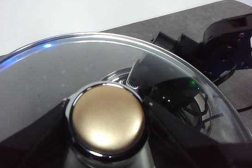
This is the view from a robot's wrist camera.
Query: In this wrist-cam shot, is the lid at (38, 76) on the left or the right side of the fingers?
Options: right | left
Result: left
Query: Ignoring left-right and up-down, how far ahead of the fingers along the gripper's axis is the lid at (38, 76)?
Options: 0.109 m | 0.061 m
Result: 0.061 m
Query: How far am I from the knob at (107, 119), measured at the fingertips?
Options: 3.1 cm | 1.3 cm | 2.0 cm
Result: 3.1 cm
